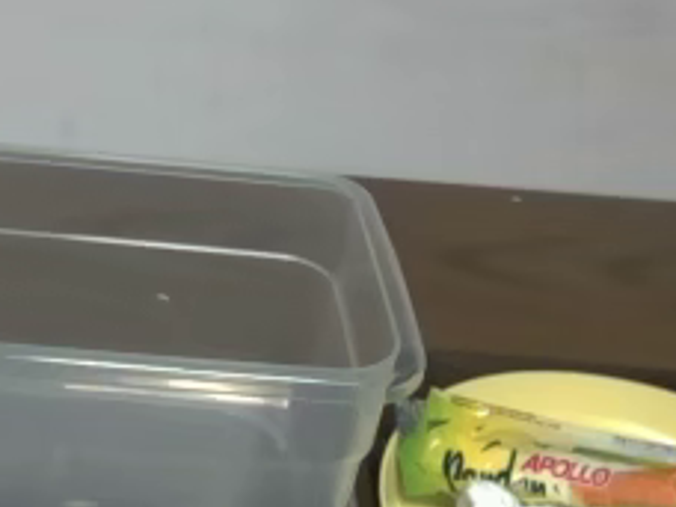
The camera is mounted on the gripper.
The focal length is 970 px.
Input: From the spot at (360, 34), how far is the spot at (111, 10)?
A: 145 millimeters
B: 63 millimeters
C: 96 millimeters
D: 220 millimeters
Output: A
Input: How far away from the viewer does the spot at (526, 66) sit?
A: 296 millimeters
B: 144 millimeters
C: 607 millimeters
Output: C
Input: Camera-to-spot at (422, 179) range?
A: 450 millimeters
B: 631 millimeters
Output: B
Input: For this image, is the spot at (449, 111) less than 810 millimeters away from the camera?
A: Yes
B: No
Output: A
Input: What's the camera's distance to the spot at (360, 34)?
A: 581 millimeters
B: 301 millimeters
Output: A
